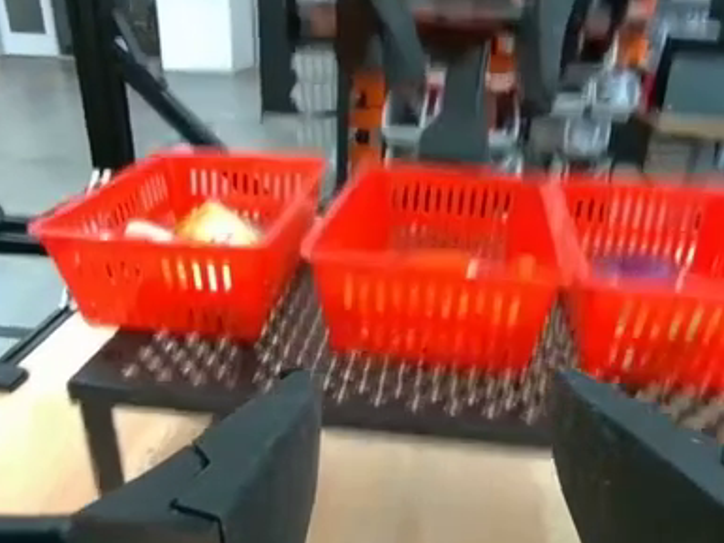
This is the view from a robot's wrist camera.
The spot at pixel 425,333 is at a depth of 27.1 cm.
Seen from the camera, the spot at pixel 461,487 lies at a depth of 39.7 cm.
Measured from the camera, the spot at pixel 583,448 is 8.8 cm away.
